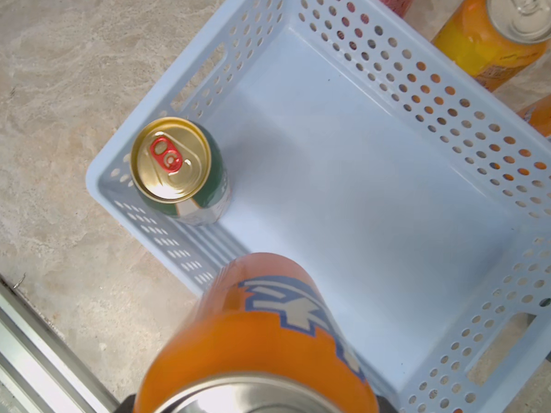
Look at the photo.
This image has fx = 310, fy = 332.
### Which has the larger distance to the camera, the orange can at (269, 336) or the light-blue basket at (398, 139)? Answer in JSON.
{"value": "light-blue basket"}

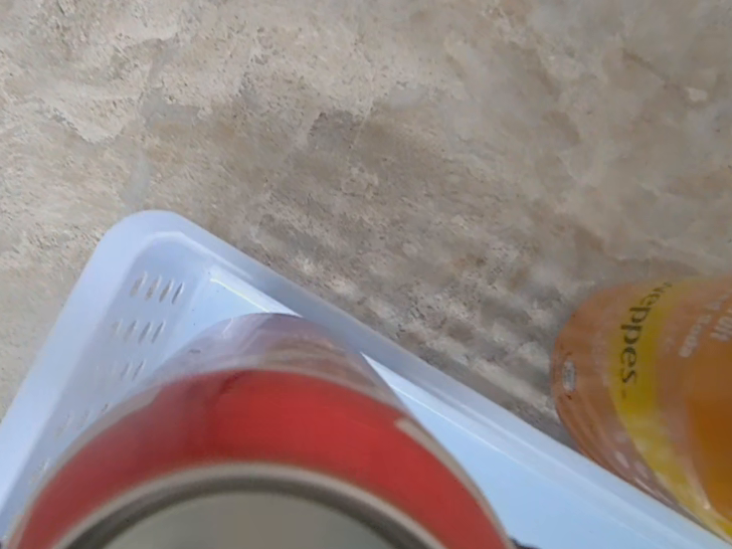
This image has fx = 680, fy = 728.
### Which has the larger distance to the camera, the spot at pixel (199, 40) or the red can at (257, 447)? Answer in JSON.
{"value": "spot at pixel (199, 40)"}

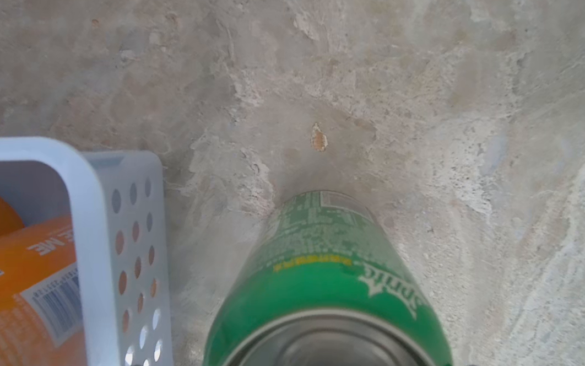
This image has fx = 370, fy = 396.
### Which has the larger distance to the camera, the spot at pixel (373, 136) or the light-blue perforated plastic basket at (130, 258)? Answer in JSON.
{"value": "spot at pixel (373, 136)"}

